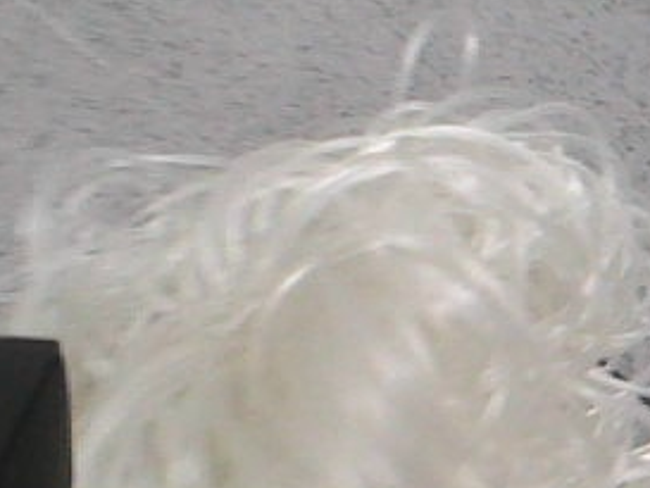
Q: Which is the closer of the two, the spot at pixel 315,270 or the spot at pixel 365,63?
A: The spot at pixel 315,270
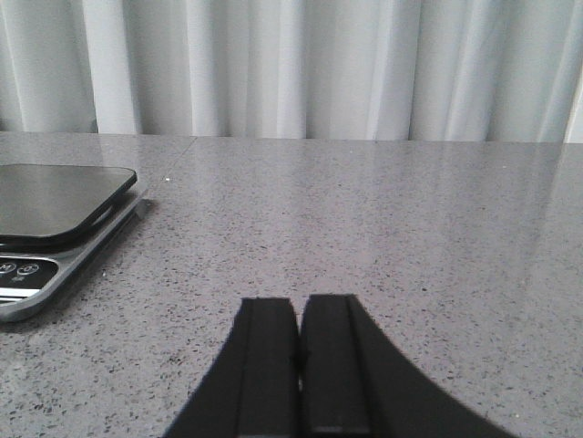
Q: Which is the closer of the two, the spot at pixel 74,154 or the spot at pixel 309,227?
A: The spot at pixel 309,227
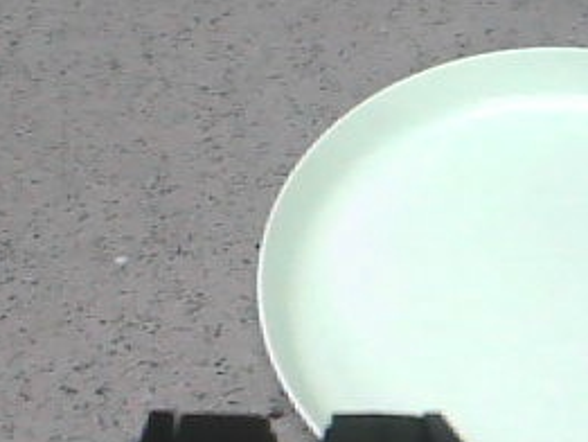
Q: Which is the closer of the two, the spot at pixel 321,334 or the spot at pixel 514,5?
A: The spot at pixel 321,334
